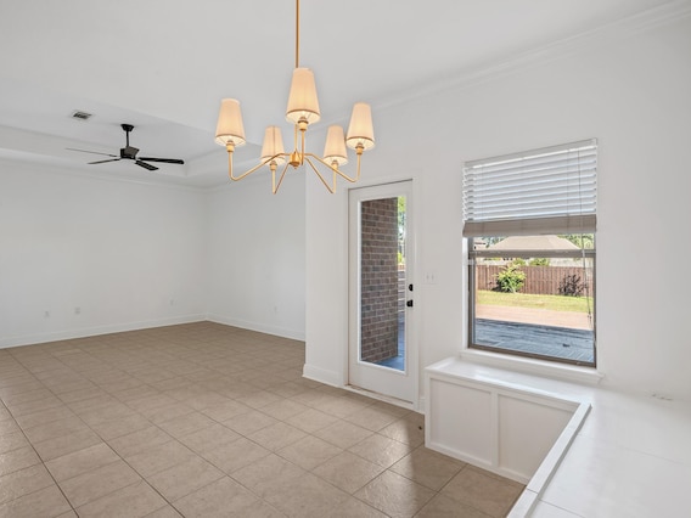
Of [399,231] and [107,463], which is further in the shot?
[399,231]

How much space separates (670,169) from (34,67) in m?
4.43

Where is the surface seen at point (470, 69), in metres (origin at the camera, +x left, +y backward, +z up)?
(-0.97, -3.14, 1.48)

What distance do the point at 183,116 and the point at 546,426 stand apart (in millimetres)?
4083

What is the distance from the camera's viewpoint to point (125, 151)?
5.04 meters

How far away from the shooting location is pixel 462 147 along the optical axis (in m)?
3.26

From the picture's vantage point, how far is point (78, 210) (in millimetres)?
6858

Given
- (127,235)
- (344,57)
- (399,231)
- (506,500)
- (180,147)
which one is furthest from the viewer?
(127,235)

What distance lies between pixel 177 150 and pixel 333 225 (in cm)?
359

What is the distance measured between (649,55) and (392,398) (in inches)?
128

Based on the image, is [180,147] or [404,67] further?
[180,147]

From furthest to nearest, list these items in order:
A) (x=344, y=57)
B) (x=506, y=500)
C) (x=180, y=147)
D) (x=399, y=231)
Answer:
(x=180, y=147) → (x=399, y=231) → (x=344, y=57) → (x=506, y=500)

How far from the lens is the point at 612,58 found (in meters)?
2.61

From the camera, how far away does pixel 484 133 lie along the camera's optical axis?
3.15m

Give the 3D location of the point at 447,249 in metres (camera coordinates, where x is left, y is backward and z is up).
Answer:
(-0.85, -3.35, 0.08)

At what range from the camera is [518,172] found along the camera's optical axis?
118 inches

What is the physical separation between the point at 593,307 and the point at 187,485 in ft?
9.42

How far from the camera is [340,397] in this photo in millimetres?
3959

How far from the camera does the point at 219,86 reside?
3.45 meters

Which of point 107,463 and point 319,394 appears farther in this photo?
point 319,394

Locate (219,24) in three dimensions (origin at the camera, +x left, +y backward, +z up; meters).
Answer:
(0.80, -2.55, 1.49)

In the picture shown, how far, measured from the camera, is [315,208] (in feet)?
14.7

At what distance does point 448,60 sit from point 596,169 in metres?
1.31
